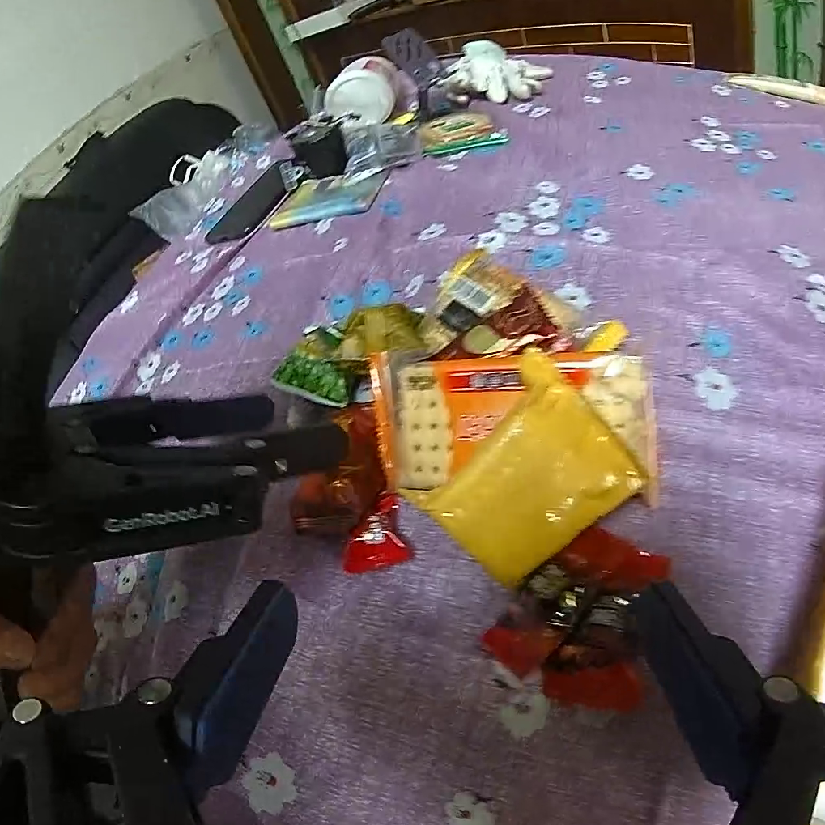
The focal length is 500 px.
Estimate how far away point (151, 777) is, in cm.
4.9
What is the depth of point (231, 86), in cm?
127.0
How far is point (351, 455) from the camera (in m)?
0.229
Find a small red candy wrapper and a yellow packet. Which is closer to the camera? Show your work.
Small red candy wrapper: pixel (376, 546), depth ≈ 21.5 cm
Yellow packet: pixel (551, 469), depth ≈ 17.6 cm
Depths: 17.6 < 21.5
Closer to the camera: yellow packet
